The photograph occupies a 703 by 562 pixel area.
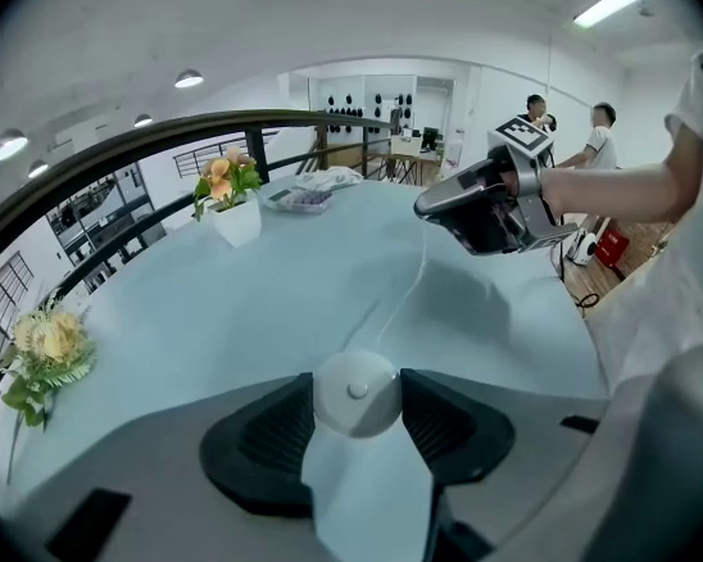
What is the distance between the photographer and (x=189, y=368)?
14.2cm

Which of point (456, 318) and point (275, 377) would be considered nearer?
point (275, 377)

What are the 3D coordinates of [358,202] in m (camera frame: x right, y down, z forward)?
(0.017, -0.188, 0.441)

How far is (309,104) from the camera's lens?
373.1cm

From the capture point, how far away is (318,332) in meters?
0.179

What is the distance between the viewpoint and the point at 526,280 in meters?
0.233

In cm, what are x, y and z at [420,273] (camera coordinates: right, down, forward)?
(8.9, -0.9, 24.3)

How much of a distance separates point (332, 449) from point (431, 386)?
0.292 ft

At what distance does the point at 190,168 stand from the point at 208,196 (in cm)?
638.9

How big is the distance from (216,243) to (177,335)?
195 mm

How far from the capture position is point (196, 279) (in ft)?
0.767

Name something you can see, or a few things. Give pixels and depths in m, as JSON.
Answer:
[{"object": "thin white tape", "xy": [418, 276], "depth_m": 0.239}, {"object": "small round white tape measure", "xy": [357, 391], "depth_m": 0.088}]

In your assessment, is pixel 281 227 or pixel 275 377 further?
pixel 281 227

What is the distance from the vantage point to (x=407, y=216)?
38.4 centimetres

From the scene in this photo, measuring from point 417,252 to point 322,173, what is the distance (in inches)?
14.68

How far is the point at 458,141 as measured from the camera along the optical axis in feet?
9.034

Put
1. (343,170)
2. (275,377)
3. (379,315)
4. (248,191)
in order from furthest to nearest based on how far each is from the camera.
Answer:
(343,170) > (248,191) > (379,315) > (275,377)

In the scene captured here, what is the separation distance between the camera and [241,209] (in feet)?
0.855
